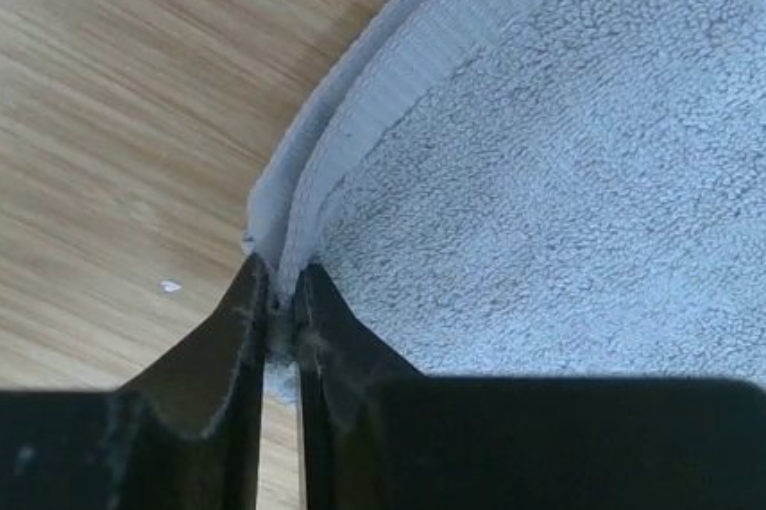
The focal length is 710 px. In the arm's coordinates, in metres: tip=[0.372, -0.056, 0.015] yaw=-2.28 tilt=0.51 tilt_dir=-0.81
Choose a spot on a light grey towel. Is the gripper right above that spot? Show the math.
Light grey towel: at (591, 158)
Going straight down, the gripper lands at: (284, 273)
Gap right in the image ≈ 0.063 m
Gap up in the image ≈ 0.026 m
Image right, in the arm's axes = (cos(yaw), sin(yaw)) = (cos(-2.28), sin(-2.28)) = (-0.651, -0.759)
Image up, in the arm's axes = (-sin(yaw), cos(yaw)) = (0.759, -0.651)
Move = gap right × image right + gap up × image up = 0.063 × (-0.651, -0.759) + 0.026 × (0.759, -0.651) = (-0.021, -0.065) m
Target = tip + move = (0.372, -0.056) + (-0.021, -0.065) = (0.351, -0.121) m
Length of the move = √((-0.021)² + (-0.065)²) = 0.068 m
Lined up (within 0.02 m)? 0.068 ≥ 0.02, so no
